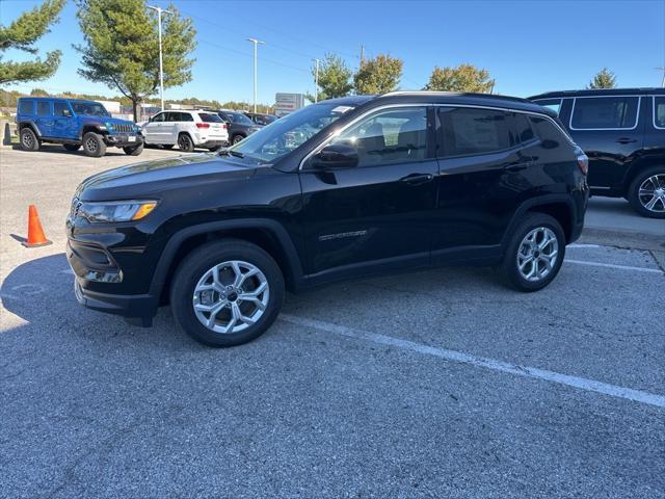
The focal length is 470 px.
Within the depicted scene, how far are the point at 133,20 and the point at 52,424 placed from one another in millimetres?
30522

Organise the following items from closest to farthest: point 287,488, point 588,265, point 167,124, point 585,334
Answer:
point 287,488 < point 585,334 < point 588,265 < point 167,124

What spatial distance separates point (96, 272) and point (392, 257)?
215 centimetres

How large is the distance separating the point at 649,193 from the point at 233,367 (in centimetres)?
752

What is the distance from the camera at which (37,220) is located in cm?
571

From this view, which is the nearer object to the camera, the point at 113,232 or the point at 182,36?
the point at 113,232

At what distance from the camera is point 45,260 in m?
5.23

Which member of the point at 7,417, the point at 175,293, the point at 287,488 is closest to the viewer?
the point at 287,488

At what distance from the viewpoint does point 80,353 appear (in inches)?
127

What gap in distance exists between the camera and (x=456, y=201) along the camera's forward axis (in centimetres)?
391

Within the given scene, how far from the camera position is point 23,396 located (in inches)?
108

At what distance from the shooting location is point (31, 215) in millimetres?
5602

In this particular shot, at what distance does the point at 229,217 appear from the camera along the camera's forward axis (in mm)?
3135

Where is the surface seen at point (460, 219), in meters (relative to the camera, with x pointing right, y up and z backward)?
(1.09, 0.25, -3.97)

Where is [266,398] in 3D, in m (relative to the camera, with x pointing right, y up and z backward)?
(-0.39, -0.88, -2.78)

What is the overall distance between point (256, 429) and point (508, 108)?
347 centimetres

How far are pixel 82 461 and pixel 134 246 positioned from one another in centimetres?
125

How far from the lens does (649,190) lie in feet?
24.9

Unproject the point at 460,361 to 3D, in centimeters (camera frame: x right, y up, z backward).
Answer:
(88, -77, -323)

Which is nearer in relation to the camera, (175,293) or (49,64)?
(175,293)

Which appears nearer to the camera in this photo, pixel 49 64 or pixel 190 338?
pixel 190 338

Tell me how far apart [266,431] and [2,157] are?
1690 cm

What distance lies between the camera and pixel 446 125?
12.7 ft
